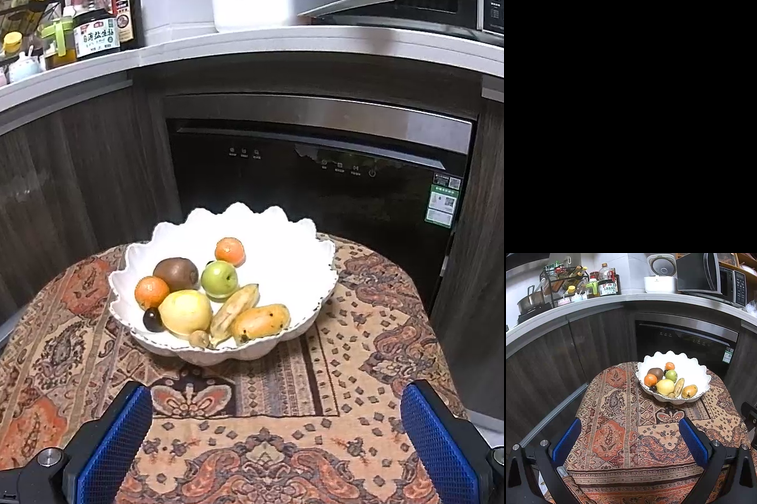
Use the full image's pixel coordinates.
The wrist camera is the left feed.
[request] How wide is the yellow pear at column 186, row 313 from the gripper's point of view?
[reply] 61 mm
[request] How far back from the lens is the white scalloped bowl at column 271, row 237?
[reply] 516 mm
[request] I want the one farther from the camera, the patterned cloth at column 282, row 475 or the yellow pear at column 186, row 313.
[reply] The yellow pear
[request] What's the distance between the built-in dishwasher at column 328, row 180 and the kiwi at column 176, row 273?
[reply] 307 mm
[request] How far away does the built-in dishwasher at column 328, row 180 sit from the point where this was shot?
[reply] 578 mm
